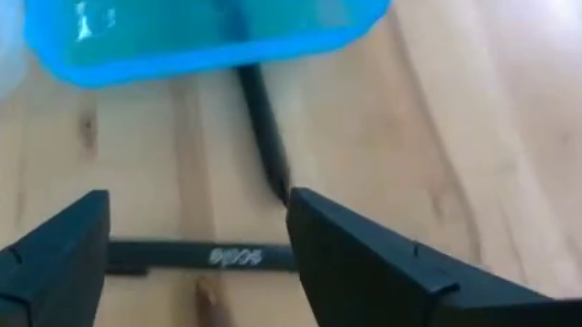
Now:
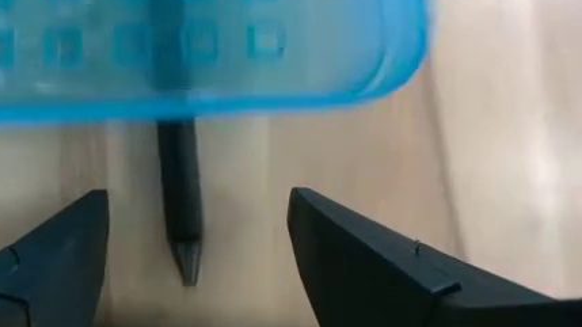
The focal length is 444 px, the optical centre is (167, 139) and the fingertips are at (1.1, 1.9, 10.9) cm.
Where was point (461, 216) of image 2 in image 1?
[448, 155]
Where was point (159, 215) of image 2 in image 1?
[255, 154]
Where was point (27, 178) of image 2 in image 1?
[156, 143]
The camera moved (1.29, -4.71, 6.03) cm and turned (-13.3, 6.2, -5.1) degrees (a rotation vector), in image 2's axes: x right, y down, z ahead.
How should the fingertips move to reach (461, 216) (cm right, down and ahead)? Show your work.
In image 1: (448, 155)
Lens distortion: small
Without the rotation = (448, 155) rotated by (13.3, -6.2, 5.1) degrees = (390, 75)
Parallax in y = 75 - 216 = -141 px
Pixels from centre = 75 - 139 = -64 px
Depth = (focal length * move down - pixels from centre * move ahead) / parallax = (444 * (-4.71) - (-64) * 6.03) / (-141) = (-2091.24 - (-385.92)) / (-141) = -1705.32 / (-141) = 12.1 cm
Right of the camera = (x - centre x) * depth / focal length = (461 - 167) * 12.1 / 444 = 8.0 cm
Down from the camera = (y - centre y) * depth / focal length = (216 - 139) * 12.1 / 444 = 2.1 cm
From the fingertips = (right, down, depth) - fingertips = (8.0, 2.1, 12.1) - (1.1, 1.9, 10.9) = (6.9, 0.2, 1.2) cm
Between the fingers? no
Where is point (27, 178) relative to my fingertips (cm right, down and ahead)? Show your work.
In image 1: (156, 143)
Lens distortion: small
Without the rotation = (156, 143) rotated by (13.3, -6.2, 5.1) degrees = (111, 35)
Parallax in y = 35 - 178 = -143 px
Pixels from centre = 35 - 139 = -104 px
Depth = (focal length * move down - pixels from centre * move ahead) / parallax = (444 * (-4.71) - (-104) * 6.03) / (-143) = (-2091.24 - (-627.12)) / (-143) = -1464.12 / (-143) = 10.2 cm
Right of the camera = (x - centre x) * depth / focal length = (27 - 167) * 10.2 / 444 = -3.2 cm
Down from the camera = (y - centre y) * depth / focal length = (178 - 139) * 10.2 / 444 = 0.9 cm
From the fingertips = (right, down, depth) - fingertips = (-3.2, 0.9, 10.2) - (1.1, 1.9, 10.9) = (-4.3, -1.0, -0.7) cm
Between the fingers? maybe
